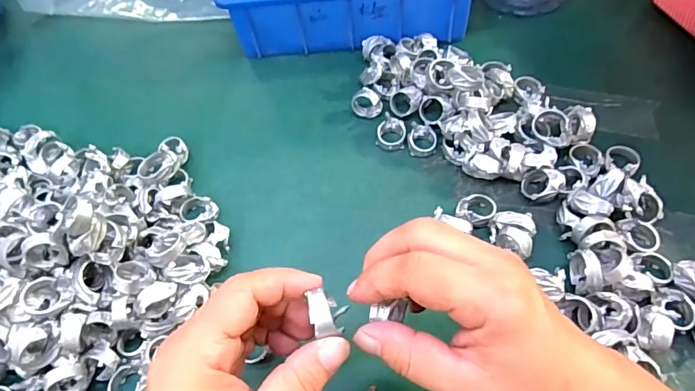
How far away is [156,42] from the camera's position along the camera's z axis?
49.8 centimetres

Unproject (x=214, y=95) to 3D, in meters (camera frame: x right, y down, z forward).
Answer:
(-0.128, -0.096, 0.435)

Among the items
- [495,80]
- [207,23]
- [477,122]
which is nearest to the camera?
[477,122]

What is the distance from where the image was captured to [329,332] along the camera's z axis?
20.6 centimetres

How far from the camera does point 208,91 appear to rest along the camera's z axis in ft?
1.44

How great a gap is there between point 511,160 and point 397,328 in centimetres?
18.3

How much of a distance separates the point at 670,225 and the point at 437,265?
0.762 feet

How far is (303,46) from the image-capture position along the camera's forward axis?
0.44 m

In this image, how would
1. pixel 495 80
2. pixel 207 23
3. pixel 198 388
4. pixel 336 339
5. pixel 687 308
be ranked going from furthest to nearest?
1. pixel 207 23
2. pixel 495 80
3. pixel 687 308
4. pixel 336 339
5. pixel 198 388

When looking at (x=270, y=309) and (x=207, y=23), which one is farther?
(x=207, y=23)

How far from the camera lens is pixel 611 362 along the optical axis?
0.20 meters

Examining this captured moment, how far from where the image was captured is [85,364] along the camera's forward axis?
0.29m

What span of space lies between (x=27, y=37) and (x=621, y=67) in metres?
0.63

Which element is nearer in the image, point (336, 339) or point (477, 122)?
point (336, 339)

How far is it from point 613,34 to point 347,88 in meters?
0.26

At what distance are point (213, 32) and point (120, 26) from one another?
0.398ft

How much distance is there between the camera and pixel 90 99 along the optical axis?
44.7 cm

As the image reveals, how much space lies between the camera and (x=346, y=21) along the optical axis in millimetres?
421

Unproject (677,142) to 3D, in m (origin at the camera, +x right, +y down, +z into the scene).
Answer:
(0.262, -0.042, 0.360)

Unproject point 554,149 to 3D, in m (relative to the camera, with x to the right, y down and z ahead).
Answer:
(0.157, -0.035, 0.345)

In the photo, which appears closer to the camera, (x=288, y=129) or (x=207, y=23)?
(x=288, y=129)

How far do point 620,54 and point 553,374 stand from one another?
35.4 cm

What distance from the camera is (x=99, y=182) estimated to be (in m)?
0.34
